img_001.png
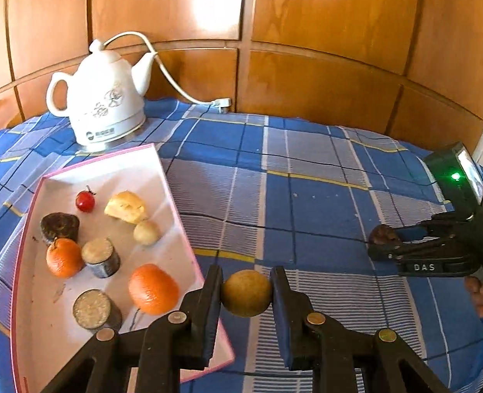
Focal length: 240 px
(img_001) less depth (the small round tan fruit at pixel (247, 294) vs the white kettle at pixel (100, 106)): small round tan fruit
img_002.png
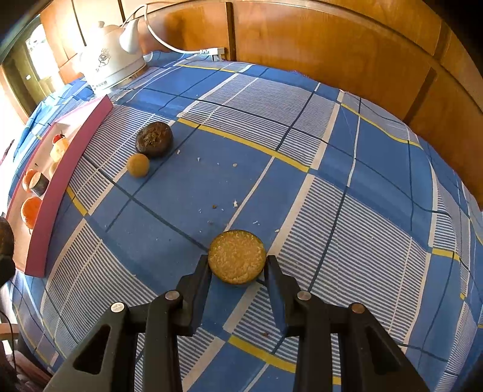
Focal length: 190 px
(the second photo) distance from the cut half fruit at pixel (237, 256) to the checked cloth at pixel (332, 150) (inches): 6
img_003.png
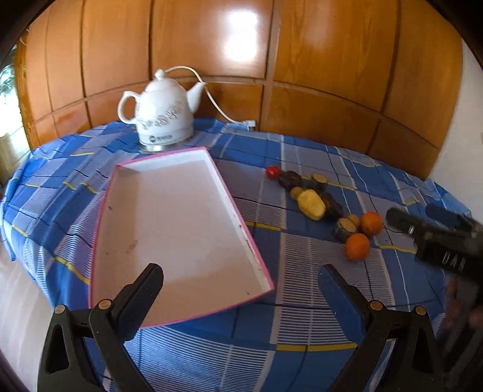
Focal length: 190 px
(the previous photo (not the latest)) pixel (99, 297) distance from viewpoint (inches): 4
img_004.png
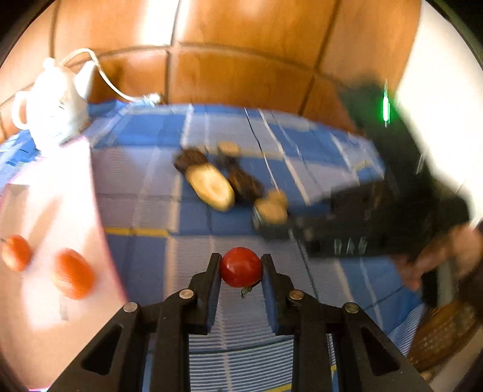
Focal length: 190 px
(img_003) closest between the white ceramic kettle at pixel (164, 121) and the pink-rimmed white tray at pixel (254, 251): pink-rimmed white tray
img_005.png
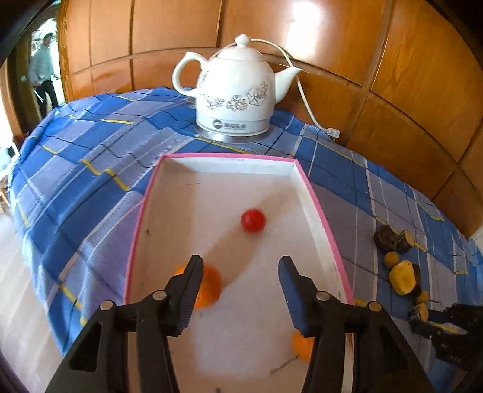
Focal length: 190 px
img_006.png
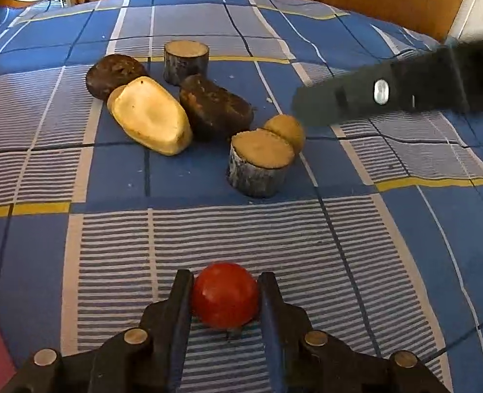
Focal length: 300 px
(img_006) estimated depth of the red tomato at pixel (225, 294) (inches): 4
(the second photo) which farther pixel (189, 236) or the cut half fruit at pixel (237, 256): pixel (189, 236)
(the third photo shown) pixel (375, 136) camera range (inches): 18
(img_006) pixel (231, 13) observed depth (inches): 13
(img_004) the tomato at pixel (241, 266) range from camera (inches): 4
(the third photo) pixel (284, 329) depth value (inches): 6
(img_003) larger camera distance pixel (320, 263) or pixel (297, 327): pixel (320, 263)
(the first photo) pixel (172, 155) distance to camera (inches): 14
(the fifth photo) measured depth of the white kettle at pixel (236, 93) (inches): 10
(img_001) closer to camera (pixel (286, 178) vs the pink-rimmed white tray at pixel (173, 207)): pink-rimmed white tray at pixel (173, 207)
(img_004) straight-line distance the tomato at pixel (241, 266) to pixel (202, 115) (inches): 14
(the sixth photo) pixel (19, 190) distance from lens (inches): 5
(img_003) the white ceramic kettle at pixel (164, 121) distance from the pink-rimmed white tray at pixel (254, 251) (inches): 14
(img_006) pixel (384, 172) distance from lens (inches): 7
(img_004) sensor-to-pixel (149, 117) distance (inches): 13
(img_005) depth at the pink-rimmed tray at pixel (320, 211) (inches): 8
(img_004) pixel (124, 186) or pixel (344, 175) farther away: pixel (344, 175)
